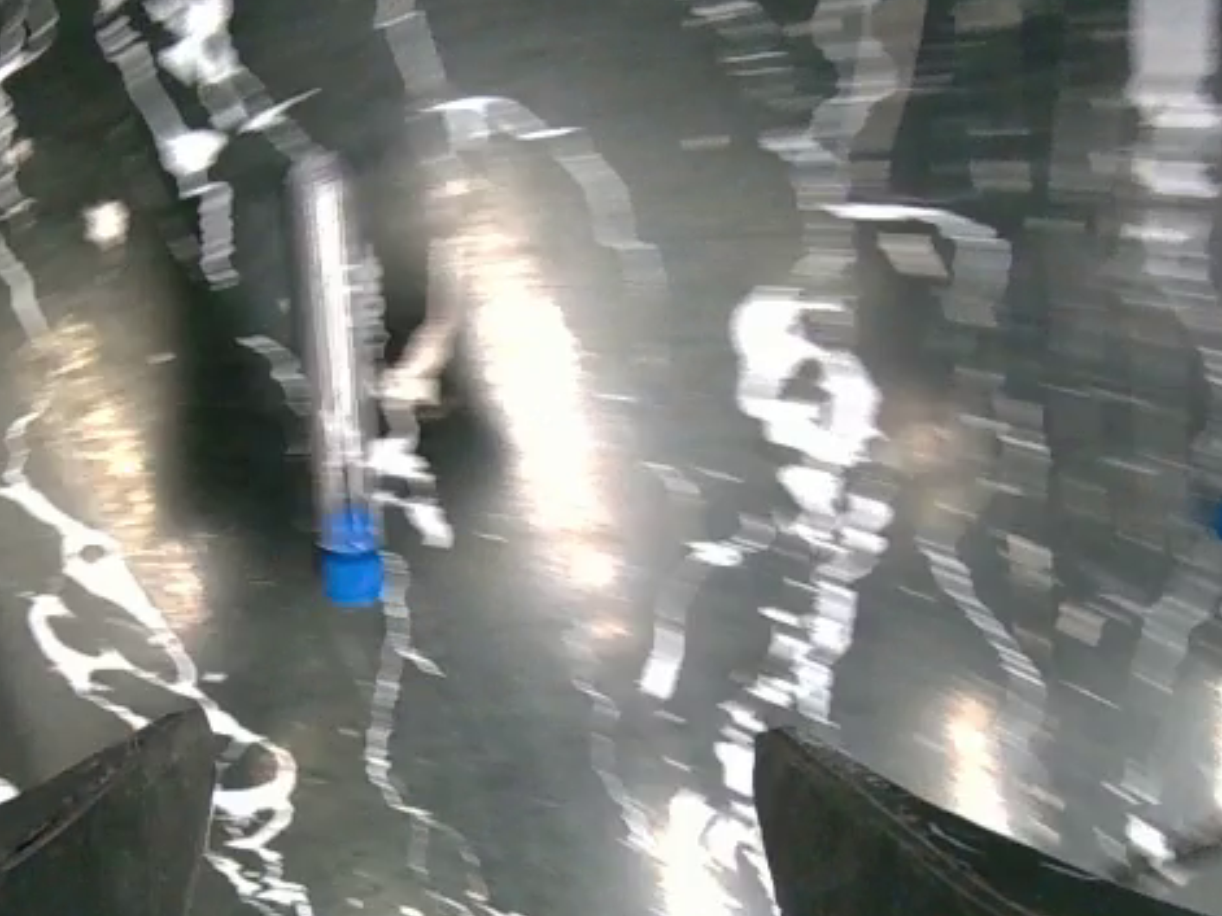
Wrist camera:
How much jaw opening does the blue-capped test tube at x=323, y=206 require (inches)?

0.5 inches

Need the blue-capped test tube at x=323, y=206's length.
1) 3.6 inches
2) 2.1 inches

1

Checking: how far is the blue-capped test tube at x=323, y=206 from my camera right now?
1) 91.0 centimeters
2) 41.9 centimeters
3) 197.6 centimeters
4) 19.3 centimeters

4

